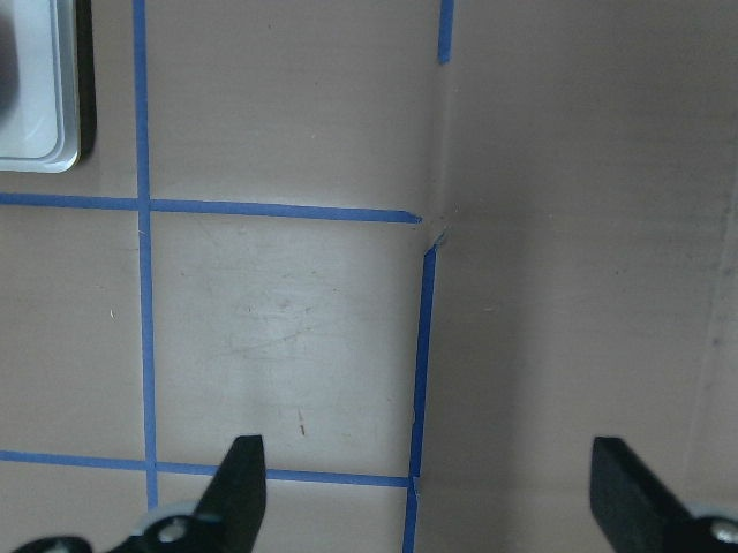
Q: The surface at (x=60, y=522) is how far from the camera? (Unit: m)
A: 0.491 m
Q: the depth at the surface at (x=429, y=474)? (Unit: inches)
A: 18.6 in
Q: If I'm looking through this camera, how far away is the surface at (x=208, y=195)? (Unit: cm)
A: 43.6 cm
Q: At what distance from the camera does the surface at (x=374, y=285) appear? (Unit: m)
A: 0.444 m
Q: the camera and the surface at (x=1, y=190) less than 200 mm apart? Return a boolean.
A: False
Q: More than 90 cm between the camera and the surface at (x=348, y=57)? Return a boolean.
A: False
